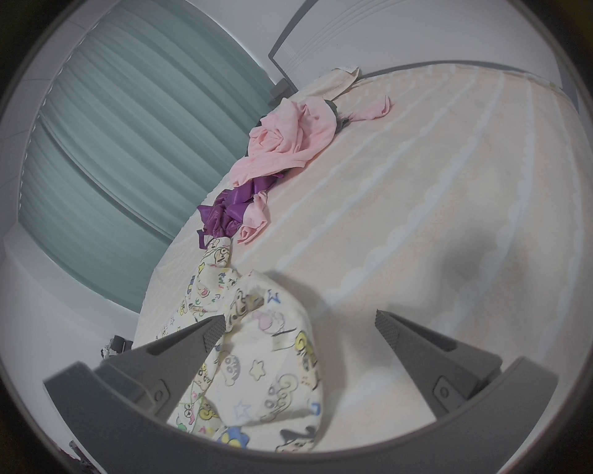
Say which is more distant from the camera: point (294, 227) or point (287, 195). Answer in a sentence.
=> My answer is point (287, 195).
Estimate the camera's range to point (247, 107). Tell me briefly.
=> About 114.6 cm.
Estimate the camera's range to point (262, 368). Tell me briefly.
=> Roughly 12.9 cm from the viewpoint.
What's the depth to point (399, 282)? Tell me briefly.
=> Roughly 10.9 cm from the viewpoint.
